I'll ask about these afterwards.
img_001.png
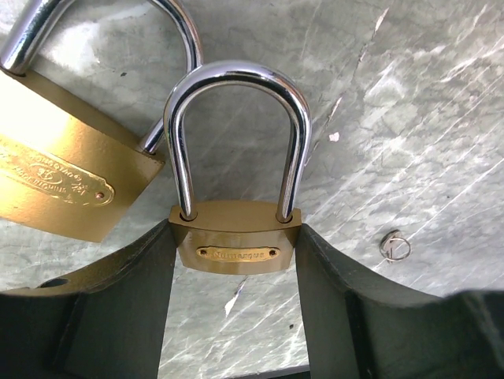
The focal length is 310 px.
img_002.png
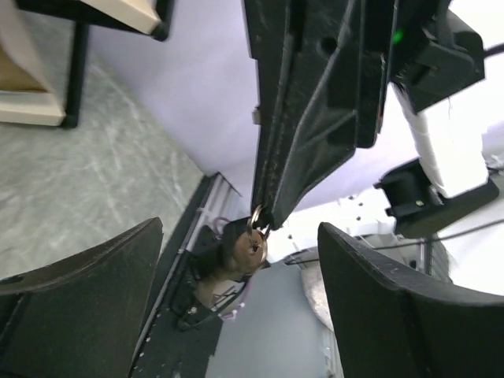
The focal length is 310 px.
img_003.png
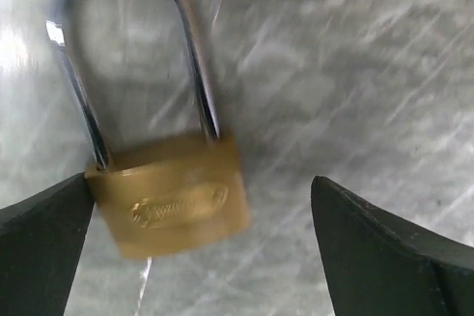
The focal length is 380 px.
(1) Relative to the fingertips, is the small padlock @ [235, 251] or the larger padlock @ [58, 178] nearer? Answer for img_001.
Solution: It's the small padlock.
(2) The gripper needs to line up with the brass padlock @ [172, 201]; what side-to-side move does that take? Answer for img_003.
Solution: For the brass padlock @ [172, 201]: 1.0cm to the left.
